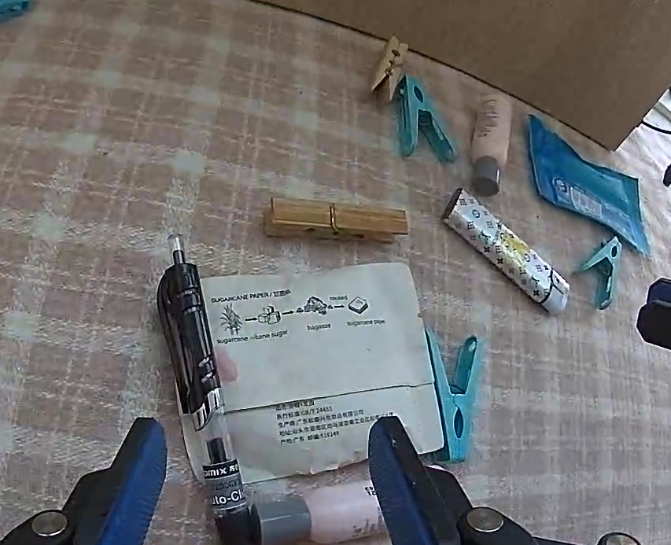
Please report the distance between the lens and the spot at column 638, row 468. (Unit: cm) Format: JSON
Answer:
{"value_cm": 23.0}
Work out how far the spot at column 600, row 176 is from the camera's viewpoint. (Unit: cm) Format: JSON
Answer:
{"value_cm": 30.3}
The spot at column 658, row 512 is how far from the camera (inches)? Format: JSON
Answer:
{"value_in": 8.9}
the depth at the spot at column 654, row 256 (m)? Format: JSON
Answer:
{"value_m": 0.314}
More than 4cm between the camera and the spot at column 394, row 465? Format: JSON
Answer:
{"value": true}
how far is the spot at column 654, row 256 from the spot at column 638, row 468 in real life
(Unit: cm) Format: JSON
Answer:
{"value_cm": 16.3}
